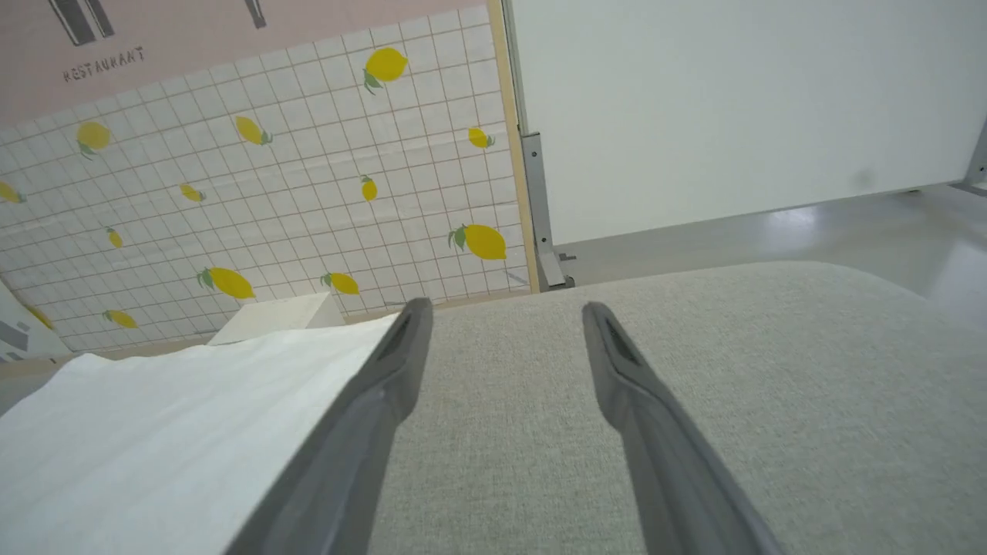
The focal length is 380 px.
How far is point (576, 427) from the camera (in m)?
0.190
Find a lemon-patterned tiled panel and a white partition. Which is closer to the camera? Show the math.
Lemon-patterned tiled panel: at (270, 193), depth ≈ 74.7 cm
White partition: at (732, 100), depth ≈ 83.3 cm
Comparison: 74.7 < 83.3
Closer to the camera: lemon-patterned tiled panel
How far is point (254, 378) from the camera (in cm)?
27.9
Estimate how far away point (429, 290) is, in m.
0.859
